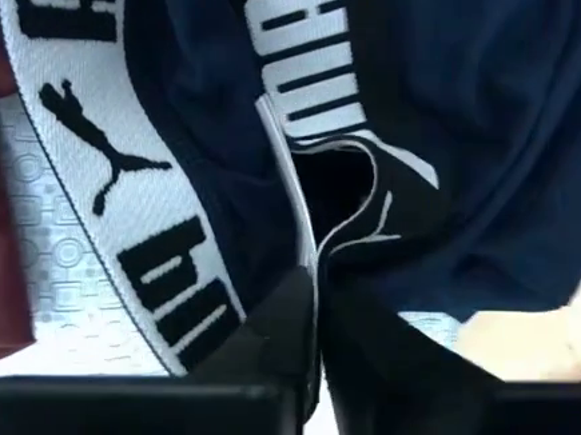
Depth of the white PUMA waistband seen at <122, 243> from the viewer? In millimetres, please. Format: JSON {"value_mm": 99}
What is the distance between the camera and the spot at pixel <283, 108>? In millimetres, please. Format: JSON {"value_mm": 118}
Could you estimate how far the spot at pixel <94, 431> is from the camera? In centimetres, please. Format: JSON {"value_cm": 3.5}
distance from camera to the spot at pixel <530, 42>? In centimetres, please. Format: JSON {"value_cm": 11.9}
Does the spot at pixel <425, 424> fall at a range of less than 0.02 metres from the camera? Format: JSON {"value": false}
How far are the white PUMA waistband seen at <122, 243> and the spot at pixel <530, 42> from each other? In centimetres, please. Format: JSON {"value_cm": 11.9}
